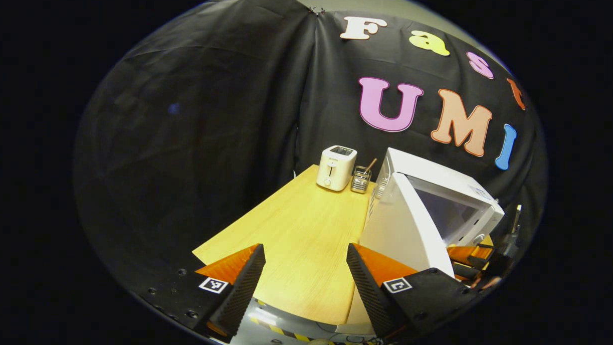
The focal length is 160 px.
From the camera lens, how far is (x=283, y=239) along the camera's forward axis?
0.37 metres

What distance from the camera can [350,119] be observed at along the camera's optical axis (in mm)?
759

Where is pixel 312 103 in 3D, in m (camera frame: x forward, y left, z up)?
(0.786, -0.031, 0.423)

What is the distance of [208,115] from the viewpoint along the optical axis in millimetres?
405

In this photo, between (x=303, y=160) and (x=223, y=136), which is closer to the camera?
(x=223, y=136)

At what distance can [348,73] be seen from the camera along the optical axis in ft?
2.22

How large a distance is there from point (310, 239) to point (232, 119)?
503mm

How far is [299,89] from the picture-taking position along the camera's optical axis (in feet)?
2.40

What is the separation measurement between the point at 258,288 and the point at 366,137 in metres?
0.81

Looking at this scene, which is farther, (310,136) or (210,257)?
(310,136)

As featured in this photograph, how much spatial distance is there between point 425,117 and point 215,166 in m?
0.91

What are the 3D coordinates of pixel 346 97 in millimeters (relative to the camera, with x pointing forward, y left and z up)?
(727, -203, 444)

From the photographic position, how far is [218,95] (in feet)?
1.34

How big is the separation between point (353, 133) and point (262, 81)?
51.9 cm

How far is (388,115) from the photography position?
65.5 cm

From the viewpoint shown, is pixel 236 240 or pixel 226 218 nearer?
pixel 236 240

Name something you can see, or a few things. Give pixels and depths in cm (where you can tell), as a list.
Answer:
- white toaster (337, 168): 59.3 cm
- microwave (437, 181): 26.9 cm
- wire utensil holder (359, 180)
- yellow wooden table (297, 228): 41.1 cm

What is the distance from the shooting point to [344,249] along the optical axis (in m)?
0.36
